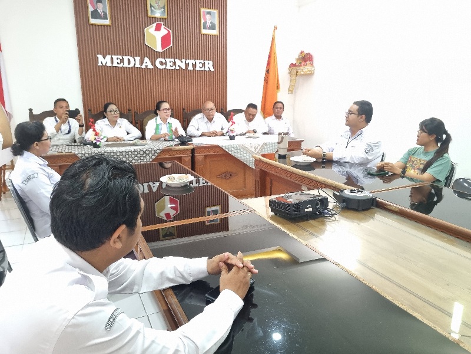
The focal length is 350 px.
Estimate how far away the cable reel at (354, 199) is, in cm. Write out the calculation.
Endpoints: (332, 195), (376, 203)
Real size ~ 27.6 cm
Apparent size = sqrt((376 - 332)**2 + (203 - 195)**2) = 45 px
Depth = focal length * real size / apparent size = 350 * 27.6 / 45 = 214.7 cm
